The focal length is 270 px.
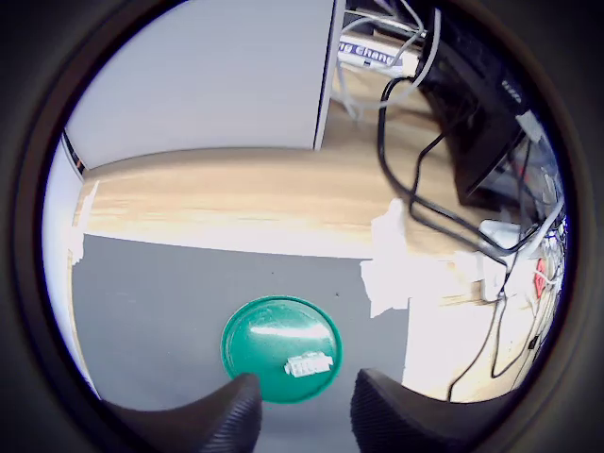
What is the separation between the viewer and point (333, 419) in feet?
0.500

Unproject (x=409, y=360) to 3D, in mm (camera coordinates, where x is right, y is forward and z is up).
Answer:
(83, 172, -101)

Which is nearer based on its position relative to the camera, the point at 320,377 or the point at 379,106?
the point at 320,377

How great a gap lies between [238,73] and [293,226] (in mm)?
128

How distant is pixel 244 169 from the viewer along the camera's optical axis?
8.72 inches

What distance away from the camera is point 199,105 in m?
0.167

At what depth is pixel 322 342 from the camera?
174mm

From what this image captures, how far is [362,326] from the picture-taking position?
0.183 meters

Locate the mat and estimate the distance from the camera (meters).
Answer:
[151,293], 0.180 meters

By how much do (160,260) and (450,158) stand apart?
0.307 metres

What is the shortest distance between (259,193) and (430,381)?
0.224 meters

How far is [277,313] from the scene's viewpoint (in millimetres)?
180

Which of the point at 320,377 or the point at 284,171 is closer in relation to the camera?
the point at 320,377

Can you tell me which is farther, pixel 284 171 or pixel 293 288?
pixel 284 171

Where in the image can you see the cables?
[415,203]

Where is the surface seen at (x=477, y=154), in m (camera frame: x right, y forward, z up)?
(0.158, 0.176, 0.074)

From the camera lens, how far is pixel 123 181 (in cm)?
21.6

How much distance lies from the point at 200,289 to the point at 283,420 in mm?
126

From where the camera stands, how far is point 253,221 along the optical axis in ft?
0.676
